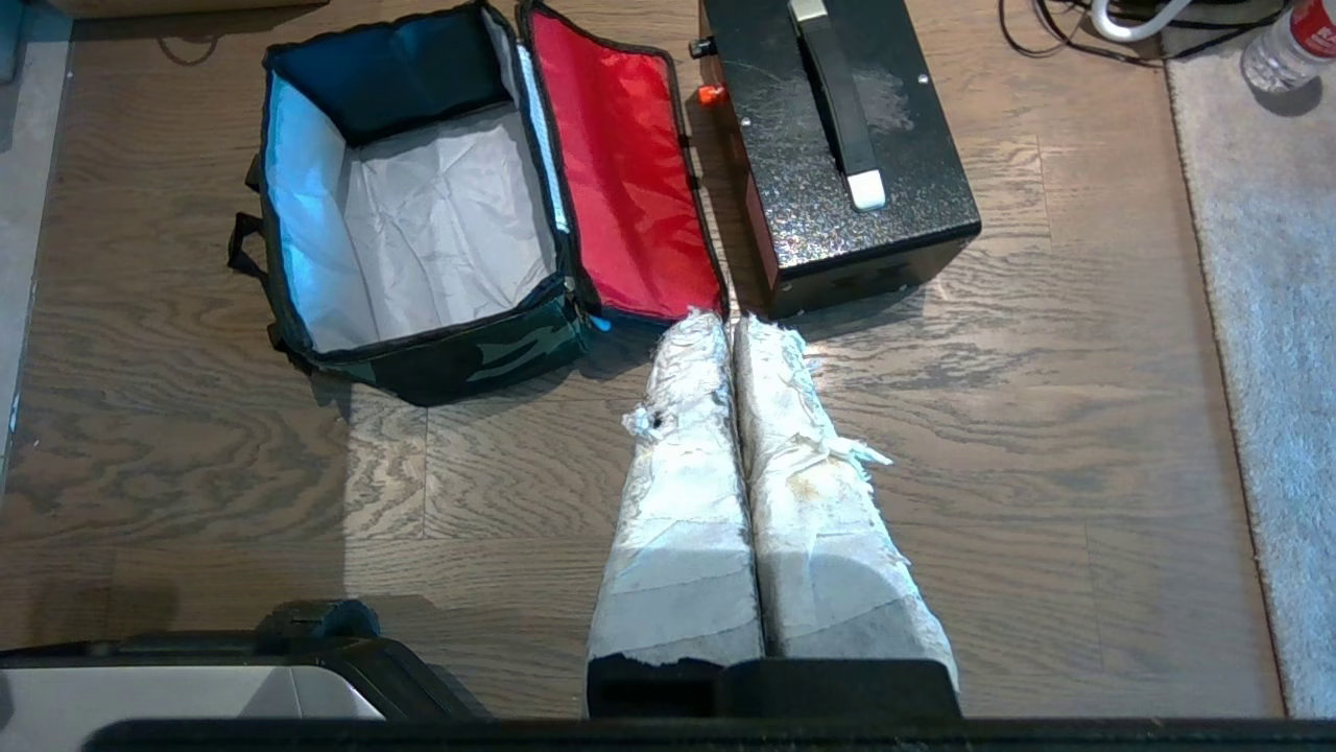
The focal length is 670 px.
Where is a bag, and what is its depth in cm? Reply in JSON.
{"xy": [480, 222], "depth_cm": 65.4}
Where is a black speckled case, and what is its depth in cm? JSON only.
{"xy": [841, 254], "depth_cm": 49.3}
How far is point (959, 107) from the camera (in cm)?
65.4
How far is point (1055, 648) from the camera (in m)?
0.564
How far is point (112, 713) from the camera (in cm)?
37.9
